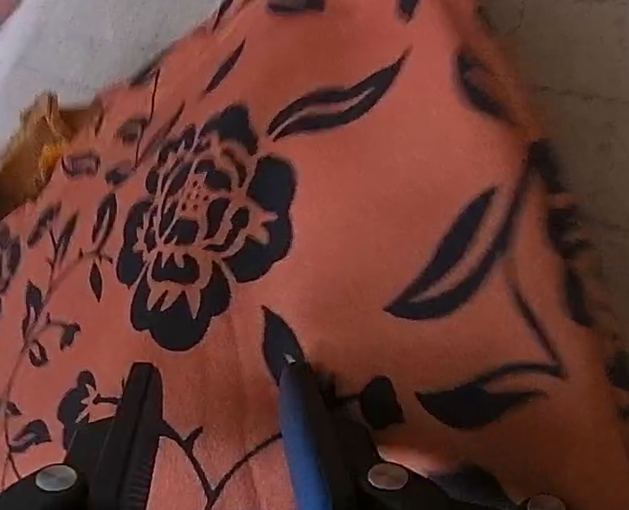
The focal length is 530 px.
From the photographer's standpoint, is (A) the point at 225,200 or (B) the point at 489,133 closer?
(B) the point at 489,133

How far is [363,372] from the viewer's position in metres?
0.114

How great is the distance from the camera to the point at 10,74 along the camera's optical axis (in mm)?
399

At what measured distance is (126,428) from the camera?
0.093 metres

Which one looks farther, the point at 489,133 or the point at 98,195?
the point at 98,195

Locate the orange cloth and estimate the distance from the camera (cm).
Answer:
[292, 232], 13.4 cm

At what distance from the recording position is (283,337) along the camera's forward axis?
129 mm

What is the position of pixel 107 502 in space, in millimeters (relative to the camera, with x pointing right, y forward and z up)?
(-31, 75, -41)

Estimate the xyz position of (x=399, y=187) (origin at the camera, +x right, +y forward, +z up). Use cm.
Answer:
(1.9, 11.9, 1.5)

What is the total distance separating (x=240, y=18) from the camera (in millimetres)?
170

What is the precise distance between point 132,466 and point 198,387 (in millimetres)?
55

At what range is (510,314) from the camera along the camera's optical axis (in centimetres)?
9.8

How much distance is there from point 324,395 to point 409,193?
0.159 feet

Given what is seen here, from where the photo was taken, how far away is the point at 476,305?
0.103 meters

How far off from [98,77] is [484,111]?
10.40 inches

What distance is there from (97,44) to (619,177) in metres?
0.315

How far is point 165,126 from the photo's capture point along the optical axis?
0.614 ft
